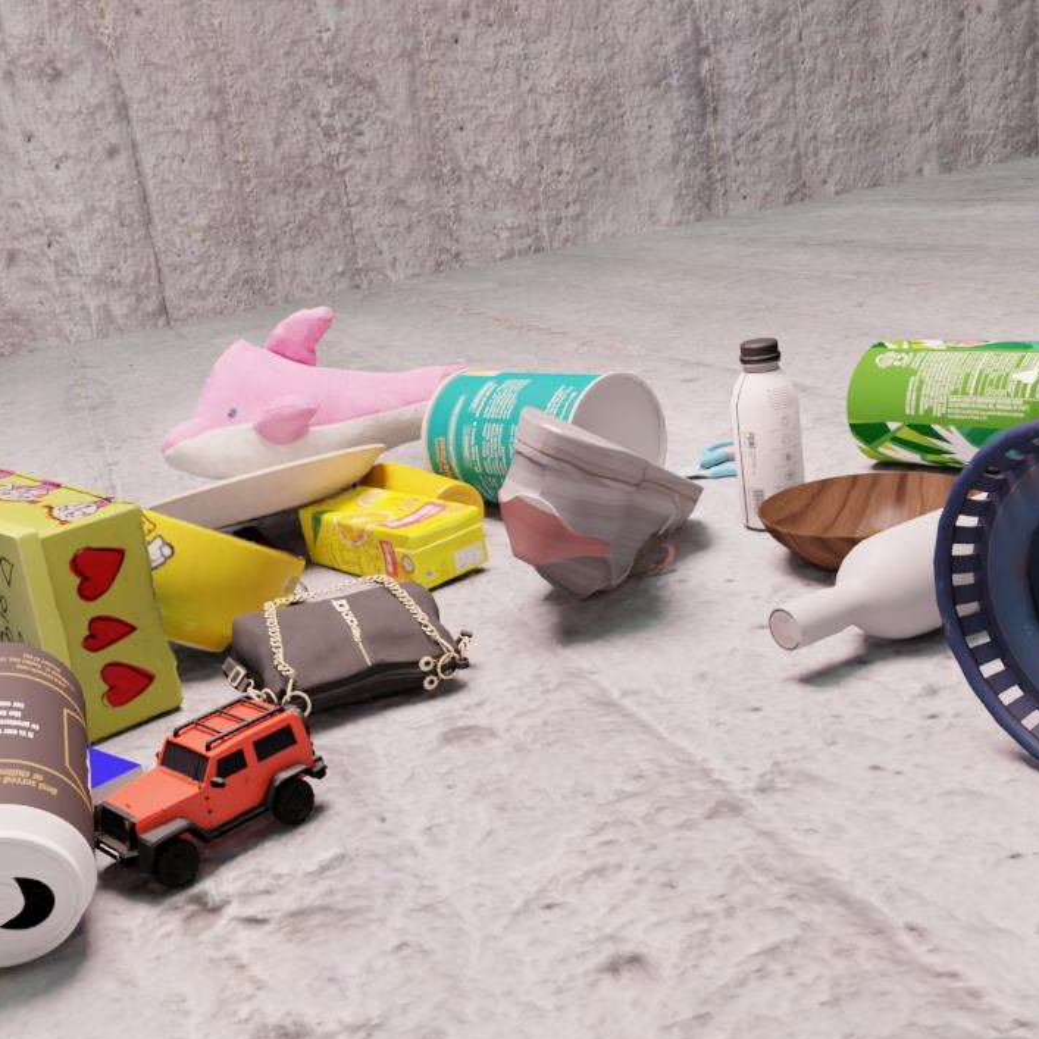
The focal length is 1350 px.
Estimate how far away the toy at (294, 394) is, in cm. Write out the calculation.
Edge pixels: (178, 424), (461, 369)
Real size ~ 22.9 cm
Size in pixels = sqrt((461 - 178)**2 + (424 - 369)**2) = 288 px
Distance = focal length * real size / size in pixels = 1350 * 22.9 / 288 = 107.3 cm
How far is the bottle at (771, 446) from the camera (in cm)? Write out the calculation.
Edge pixels: (746, 339), (761, 531)
Real size ~ 11.8 cm
Size in pixels = sqrt((761 - 746)**2 + (531 - 339)**2) = 193 px
Distance = focal length * real size / size in pixels = 1350 * 11.8 / 193 = 82.5 cm
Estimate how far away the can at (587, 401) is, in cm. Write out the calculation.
Edge pixels: (421, 435), (666, 440)
Real size ~ 17.3 cm
Size in pixels = sqrt((666 - 421)**2 + (440 - 435)**2) = 245 px
Distance = focal length * real size / size in pixels = 1350 * 17.3 / 245 = 95.3 cm
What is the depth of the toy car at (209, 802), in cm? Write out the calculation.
Edge pixels: (99, 850), (309, 736)
Real size ~ 10.0 cm
Size in pixels = sqrt((309 - 99)**2 + (850 - 736)**2) = 239 px
Distance = focal length * real size / size in pixels = 1350 * 10.0 / 239 = 56.5 cm
